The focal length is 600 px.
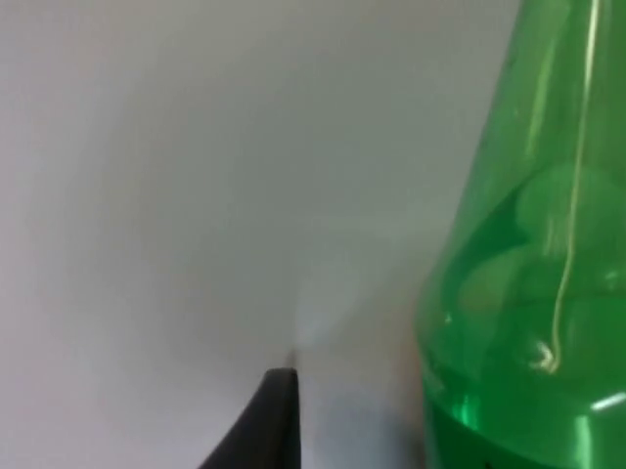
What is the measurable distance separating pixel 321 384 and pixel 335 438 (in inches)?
0.52

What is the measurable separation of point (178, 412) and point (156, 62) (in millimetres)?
72

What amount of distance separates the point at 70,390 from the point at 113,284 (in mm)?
25

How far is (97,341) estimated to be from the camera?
0.124 meters

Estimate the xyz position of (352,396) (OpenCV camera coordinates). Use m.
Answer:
(0.008, 0.033, 0.130)

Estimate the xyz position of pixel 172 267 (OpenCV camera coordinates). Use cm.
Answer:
(-2.9, 0.4, 12.1)

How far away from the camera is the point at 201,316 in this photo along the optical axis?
12.4 centimetres

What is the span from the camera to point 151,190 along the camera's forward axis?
0.384 feet

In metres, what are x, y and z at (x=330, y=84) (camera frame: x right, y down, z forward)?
(0.003, -0.030, 0.114)

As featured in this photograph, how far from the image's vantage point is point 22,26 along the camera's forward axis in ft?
0.357

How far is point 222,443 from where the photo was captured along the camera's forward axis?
8.8 cm

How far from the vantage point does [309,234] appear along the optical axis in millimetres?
121

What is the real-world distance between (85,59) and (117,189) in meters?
0.024

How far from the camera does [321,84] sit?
4.48 inches

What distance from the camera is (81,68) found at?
111 millimetres

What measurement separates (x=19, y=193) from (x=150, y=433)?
0.184ft

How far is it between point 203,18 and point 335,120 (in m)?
0.030

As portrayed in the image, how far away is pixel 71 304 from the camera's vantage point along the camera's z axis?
0.400 feet
